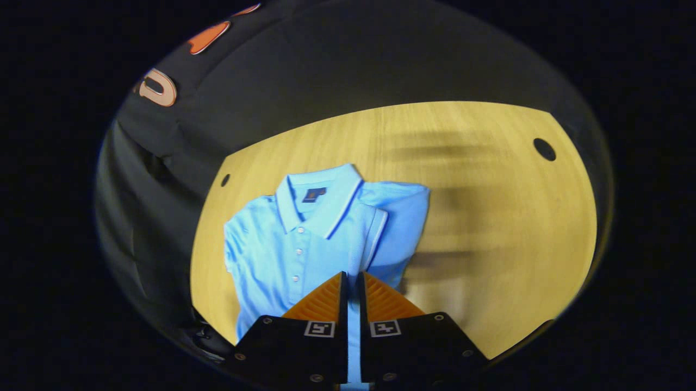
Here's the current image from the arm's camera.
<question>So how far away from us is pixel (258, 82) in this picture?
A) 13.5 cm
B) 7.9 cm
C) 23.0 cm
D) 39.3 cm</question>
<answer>C</answer>
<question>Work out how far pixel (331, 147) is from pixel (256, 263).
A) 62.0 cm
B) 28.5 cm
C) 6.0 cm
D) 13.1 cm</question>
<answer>B</answer>
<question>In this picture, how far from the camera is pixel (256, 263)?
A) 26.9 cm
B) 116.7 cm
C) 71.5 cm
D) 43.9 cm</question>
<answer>A</answer>
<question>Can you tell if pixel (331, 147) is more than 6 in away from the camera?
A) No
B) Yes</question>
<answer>B</answer>
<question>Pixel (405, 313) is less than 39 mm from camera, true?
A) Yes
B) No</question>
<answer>B</answer>
